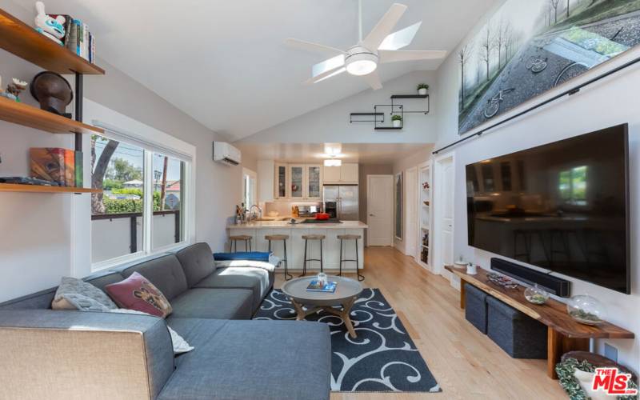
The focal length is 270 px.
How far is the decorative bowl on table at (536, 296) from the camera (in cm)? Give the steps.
Edges: (525, 288), (545, 302)
True span ≈ 20.5 cm
Span in the image = √((545 − 525)² + (302 − 288)²) = 24 px
Distance = focal length × true span ÷ span in the image = 270 × 20.5 ÷ 24 = 230.6 cm
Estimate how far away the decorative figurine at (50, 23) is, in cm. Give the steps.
Edges: (36, 1), (63, 45)
True span ≈ 27.8 cm
Span in the image = √((63 − 36)² + (45 − 1)²) = 52 px
Distance = focal length × true span ÷ span in the image = 270 × 27.8 ÷ 52 = 144.3 cm
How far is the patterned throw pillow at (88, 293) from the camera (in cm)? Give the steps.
Edges: (51, 303), (117, 307)
True span ≈ 38.5 cm
Span in the image = √((117 − 51)² + (307 − 303)²) = 66 px
Distance = focal length × true span ÷ span in the image = 270 × 38.5 ÷ 66 = 157.5 cm
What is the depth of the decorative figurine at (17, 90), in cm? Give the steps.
Edges: (20, 80), (9, 98)
True span ≈ 11.0 cm
Span in the image = √((20 − 9)² + (98 − 80)²) = 21 px
Distance = focal length × true span ÷ span in the image = 270 × 11.0 ÷ 21 = 141.4 cm
